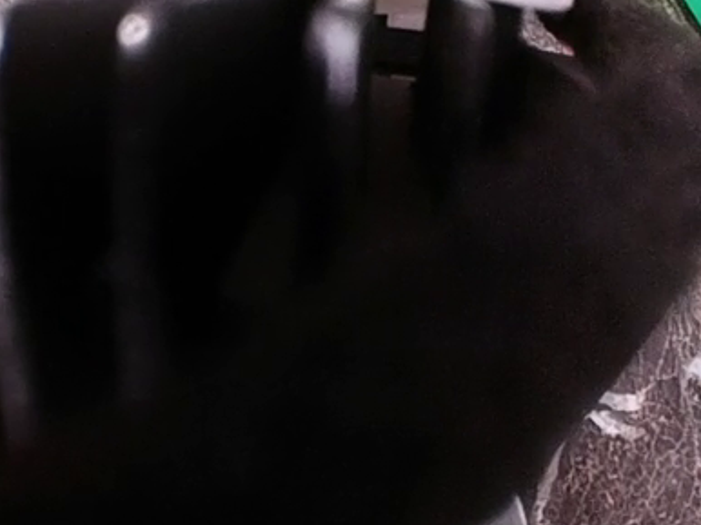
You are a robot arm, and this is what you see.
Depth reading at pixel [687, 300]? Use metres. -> 0.173 m
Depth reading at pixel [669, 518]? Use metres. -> 0.165 m
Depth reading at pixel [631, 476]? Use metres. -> 0.165 m
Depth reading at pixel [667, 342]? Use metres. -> 0.171 m
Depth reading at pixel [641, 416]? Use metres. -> 0.168 m
